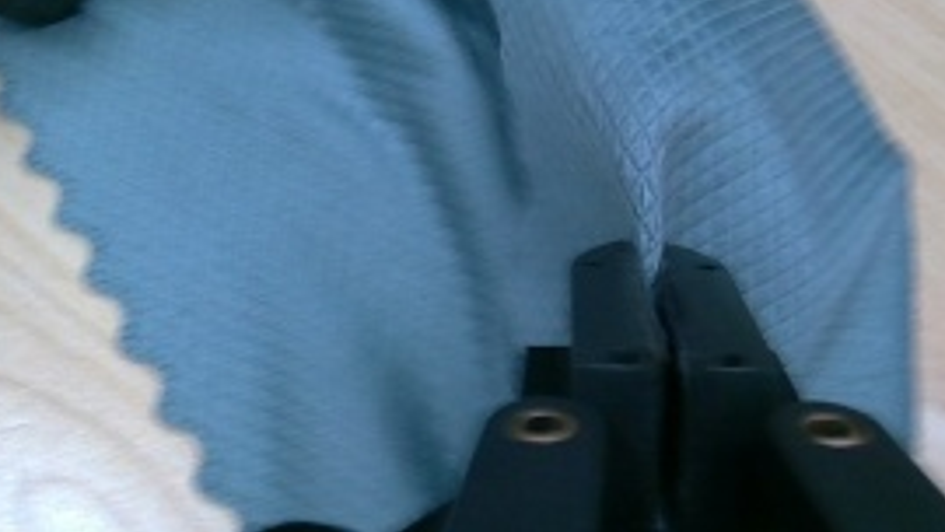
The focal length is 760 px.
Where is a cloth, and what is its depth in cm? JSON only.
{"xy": [407, 75], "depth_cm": 13.5}
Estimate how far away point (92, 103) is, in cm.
12.9
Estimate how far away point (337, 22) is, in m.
0.14
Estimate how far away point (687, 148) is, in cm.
11.7
